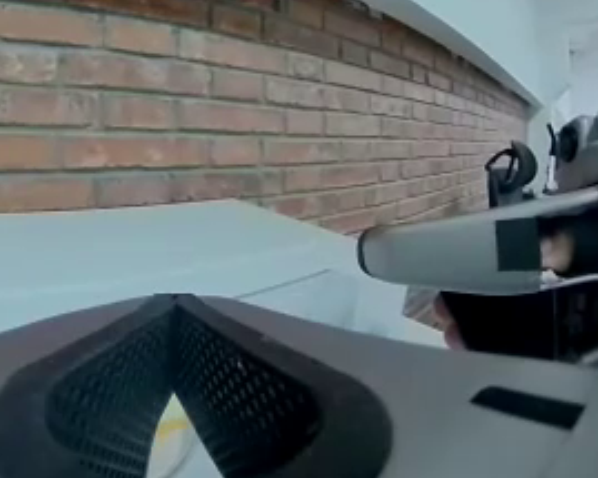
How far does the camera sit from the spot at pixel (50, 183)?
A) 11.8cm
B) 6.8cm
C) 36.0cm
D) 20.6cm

C

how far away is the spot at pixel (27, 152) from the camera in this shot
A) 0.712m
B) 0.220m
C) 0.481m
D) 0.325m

D

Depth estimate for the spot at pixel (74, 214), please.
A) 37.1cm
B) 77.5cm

A

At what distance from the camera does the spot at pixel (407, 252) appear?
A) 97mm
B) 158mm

B

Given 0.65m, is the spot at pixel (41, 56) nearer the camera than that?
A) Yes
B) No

A

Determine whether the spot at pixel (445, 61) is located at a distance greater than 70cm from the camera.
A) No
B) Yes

B

